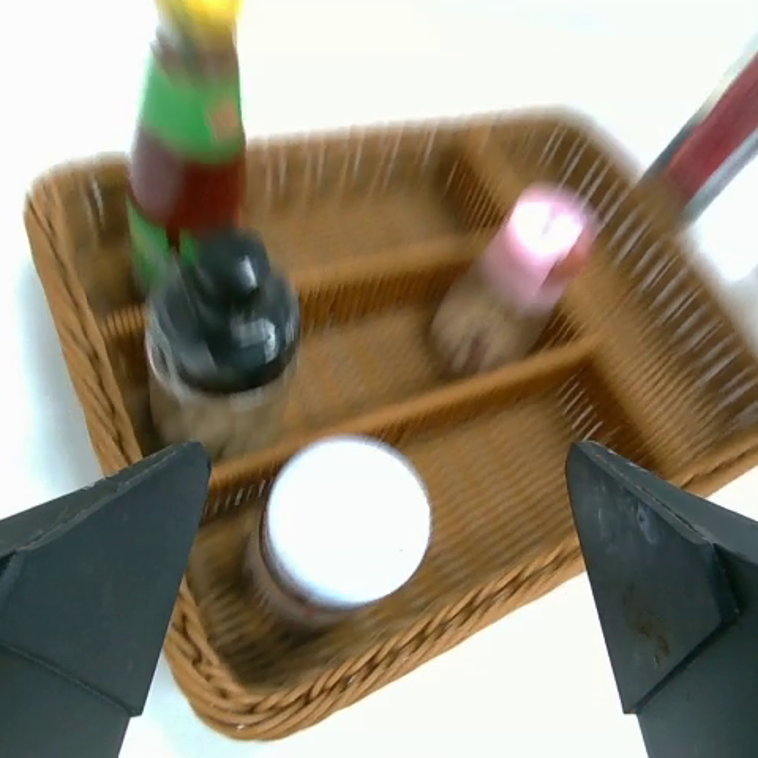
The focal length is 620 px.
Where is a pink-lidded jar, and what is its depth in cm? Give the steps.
Pixel: (495, 315)
Edges: (480, 259), (551, 312)
Size in the image = √((551 − 480)² + (312 − 259)²) = 89 px
Actual size ≈ 4.8 cm
Depth = focal length × actual size ÷ size in the image = 620 × 4.8 ÷ 89 = 33.4 cm
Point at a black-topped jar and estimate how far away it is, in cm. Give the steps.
Pixel: (223, 311)
Edges: (147, 344), (297, 344)
Size in the image = 297 − 147 = 150 px
Actual size ≈ 5.6 cm
Depth = focal length × actual size ÷ size in the image = 620 × 5.6 ÷ 150 = 23.1 cm
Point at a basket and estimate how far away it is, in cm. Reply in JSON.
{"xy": [375, 217], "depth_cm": 42.4}
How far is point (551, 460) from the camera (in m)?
0.378
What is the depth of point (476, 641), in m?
0.325
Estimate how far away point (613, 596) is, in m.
0.117
